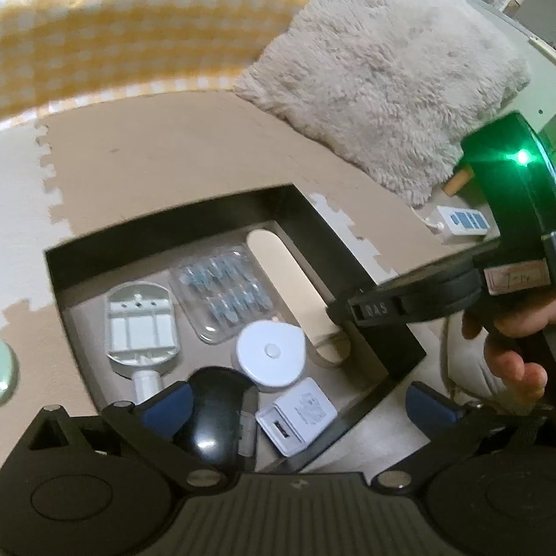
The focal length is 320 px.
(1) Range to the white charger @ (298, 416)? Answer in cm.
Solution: 20.1 centimetres
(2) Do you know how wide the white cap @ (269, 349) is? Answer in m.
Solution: 0.052 metres
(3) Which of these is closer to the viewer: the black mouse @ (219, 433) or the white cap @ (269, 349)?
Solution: The black mouse
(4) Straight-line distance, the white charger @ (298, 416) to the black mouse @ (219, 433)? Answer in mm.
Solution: 54 millimetres
